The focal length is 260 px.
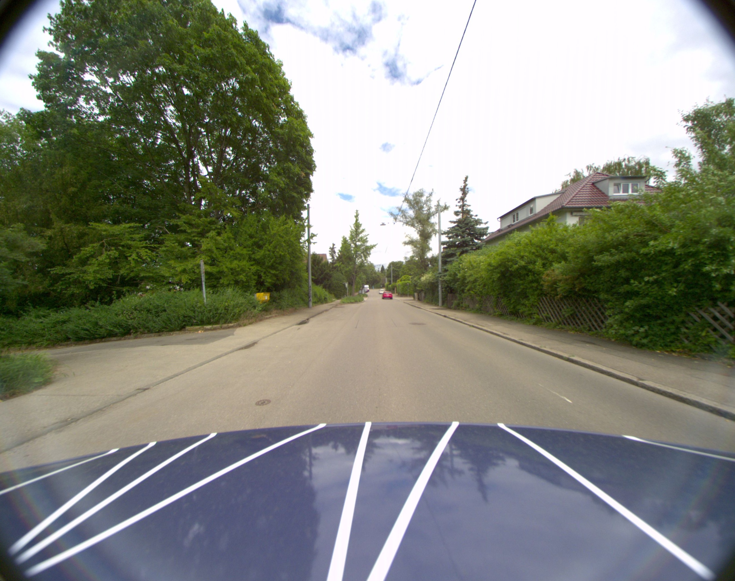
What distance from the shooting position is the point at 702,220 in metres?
4.64

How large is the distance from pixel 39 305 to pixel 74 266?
2.47 m

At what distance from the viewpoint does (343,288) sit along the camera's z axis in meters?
54.1

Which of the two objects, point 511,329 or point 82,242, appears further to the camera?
point 82,242

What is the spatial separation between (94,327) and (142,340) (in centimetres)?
186

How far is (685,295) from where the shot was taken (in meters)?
5.10

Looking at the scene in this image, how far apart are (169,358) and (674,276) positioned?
38.6 feet

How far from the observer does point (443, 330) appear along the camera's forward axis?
1071 cm

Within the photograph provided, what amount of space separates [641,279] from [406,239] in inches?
1343

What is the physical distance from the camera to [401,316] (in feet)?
53.0

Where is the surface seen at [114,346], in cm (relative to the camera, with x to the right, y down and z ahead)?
(-939, 196, 954)

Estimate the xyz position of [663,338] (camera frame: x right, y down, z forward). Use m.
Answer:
(6.33, 0.97, 5.56)

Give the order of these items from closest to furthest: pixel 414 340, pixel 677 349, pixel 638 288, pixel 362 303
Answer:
pixel 677 349 < pixel 638 288 < pixel 414 340 < pixel 362 303

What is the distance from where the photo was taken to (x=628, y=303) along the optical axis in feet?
20.5

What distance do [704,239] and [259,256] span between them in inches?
612

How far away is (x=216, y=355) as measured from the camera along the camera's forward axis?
23.5 ft

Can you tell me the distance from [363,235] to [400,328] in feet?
81.7

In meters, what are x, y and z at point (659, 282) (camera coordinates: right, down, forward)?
(6.05, -0.21, 5.37)

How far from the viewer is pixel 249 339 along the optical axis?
30.9 feet

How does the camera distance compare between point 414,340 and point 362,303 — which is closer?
point 414,340

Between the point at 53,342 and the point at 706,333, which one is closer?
the point at 706,333

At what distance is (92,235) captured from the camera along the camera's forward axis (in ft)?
39.1

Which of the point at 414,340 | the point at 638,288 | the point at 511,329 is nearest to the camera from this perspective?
the point at 638,288
